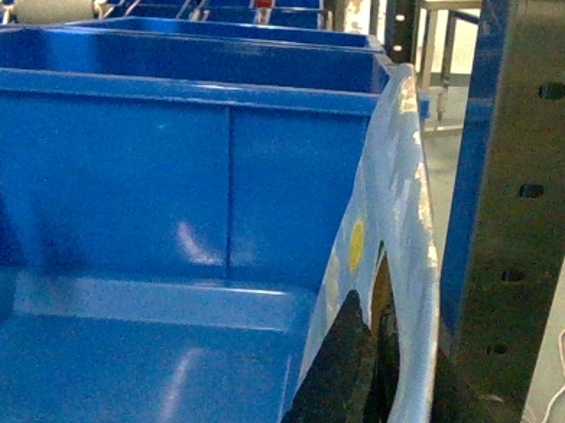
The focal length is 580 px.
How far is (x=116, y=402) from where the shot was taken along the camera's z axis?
1.255 feet

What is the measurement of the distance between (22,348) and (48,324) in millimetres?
32

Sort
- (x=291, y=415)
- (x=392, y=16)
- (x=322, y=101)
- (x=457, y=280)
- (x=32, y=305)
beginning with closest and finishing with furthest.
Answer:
(x=291, y=415)
(x=457, y=280)
(x=322, y=101)
(x=32, y=305)
(x=392, y=16)

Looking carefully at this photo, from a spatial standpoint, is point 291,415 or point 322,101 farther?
point 322,101

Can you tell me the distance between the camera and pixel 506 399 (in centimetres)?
33.7

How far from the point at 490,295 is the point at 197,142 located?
0.224 m

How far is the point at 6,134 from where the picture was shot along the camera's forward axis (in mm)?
427

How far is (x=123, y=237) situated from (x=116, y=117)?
9.5cm

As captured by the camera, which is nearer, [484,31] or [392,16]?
[484,31]

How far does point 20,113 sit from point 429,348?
0.407 meters

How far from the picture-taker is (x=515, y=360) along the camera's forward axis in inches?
12.67

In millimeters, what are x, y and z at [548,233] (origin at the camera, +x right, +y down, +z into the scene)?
(132, 11, 279)

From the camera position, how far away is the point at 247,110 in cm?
40.4

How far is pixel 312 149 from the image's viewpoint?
41.0 cm

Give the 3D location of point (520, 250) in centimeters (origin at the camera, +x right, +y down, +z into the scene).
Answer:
(12.0, 2.0, 28.5)

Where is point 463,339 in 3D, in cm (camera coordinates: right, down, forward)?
(10.0, 7.1, 31.7)

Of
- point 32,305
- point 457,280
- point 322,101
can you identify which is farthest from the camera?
point 32,305

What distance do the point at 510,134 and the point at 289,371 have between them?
23.3 centimetres

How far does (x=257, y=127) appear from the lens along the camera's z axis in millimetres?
407

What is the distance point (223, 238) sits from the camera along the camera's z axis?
17.42 inches

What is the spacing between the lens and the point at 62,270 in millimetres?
472

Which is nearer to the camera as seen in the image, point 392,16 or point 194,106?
point 194,106

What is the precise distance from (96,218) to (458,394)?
0.410 m
